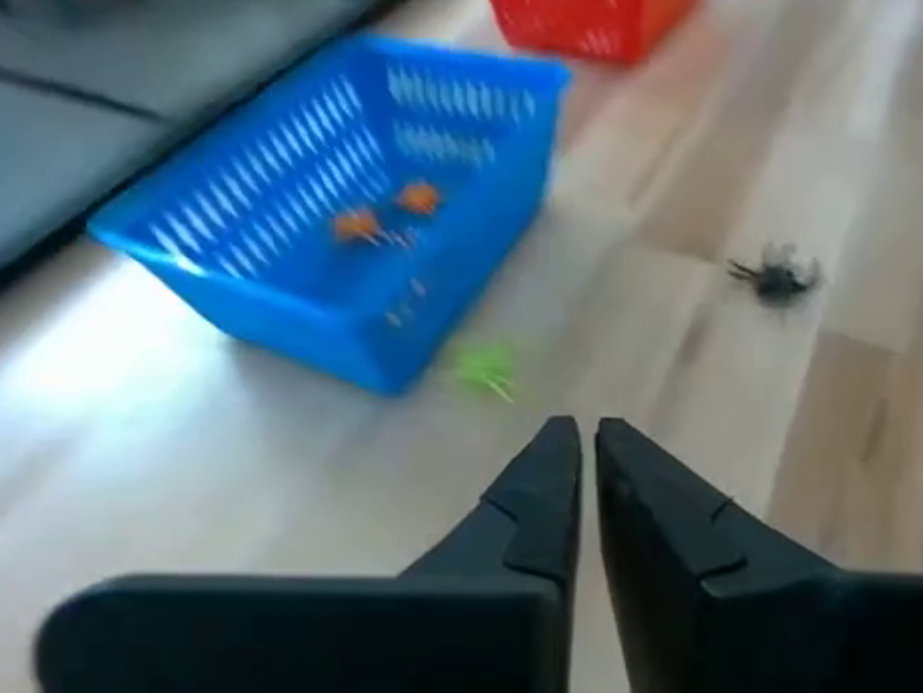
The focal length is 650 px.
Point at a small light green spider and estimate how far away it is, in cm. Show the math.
Pixel: (482, 360)
Endpoints: (454, 373), (512, 373)
Size in pixels = 512 - 454 = 58 px
Physical size: about 2.1 cm
Distance = focal length * physical size / size in pixels = 650 * 2.1 / 58 = 23.5 cm
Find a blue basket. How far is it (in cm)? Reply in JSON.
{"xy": [394, 114], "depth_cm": 30.9}
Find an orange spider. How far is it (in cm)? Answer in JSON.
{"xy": [420, 196], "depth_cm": 29.7}
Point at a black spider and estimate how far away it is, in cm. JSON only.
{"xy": [784, 280], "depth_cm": 24.9}
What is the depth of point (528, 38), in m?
0.392
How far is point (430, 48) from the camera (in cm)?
28.2
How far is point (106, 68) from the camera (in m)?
2.445
